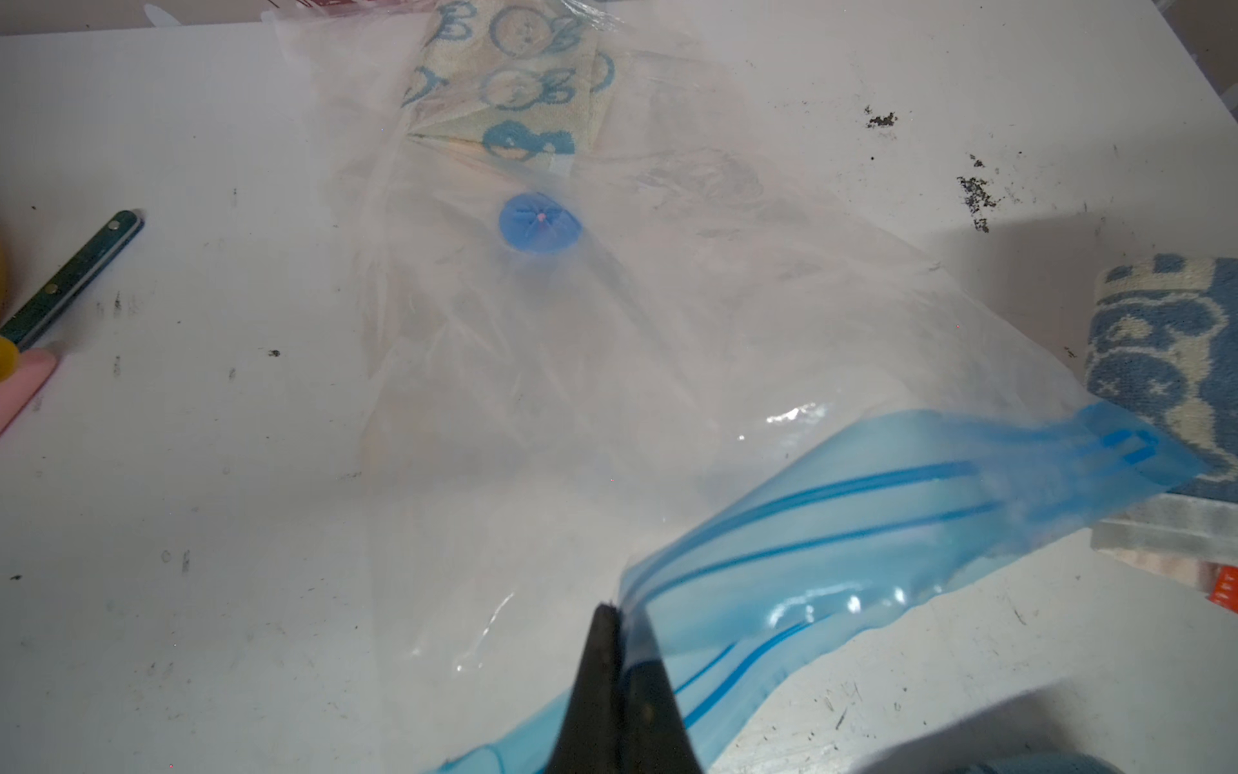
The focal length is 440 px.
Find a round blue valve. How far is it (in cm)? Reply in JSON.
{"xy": [540, 222], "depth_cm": 29.8}
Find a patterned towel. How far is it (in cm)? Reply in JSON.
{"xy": [516, 87], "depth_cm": 33.0}
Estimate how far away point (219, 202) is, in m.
0.284
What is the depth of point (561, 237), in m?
0.296
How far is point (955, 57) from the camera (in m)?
0.379
